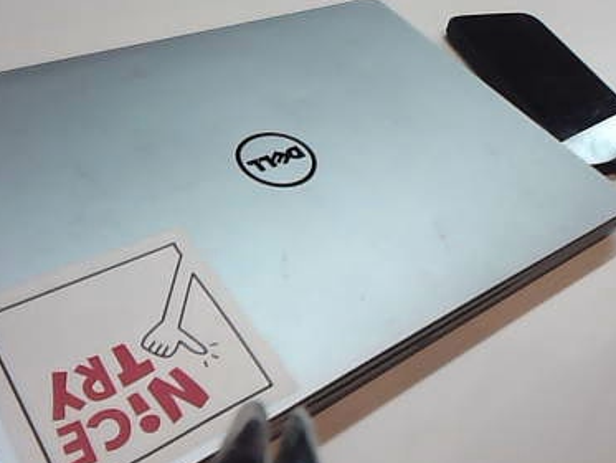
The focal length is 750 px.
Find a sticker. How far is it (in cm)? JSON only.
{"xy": [121, 364], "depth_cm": 26.8}
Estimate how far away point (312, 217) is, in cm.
34.4
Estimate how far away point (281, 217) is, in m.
0.34
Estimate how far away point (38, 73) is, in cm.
38.1
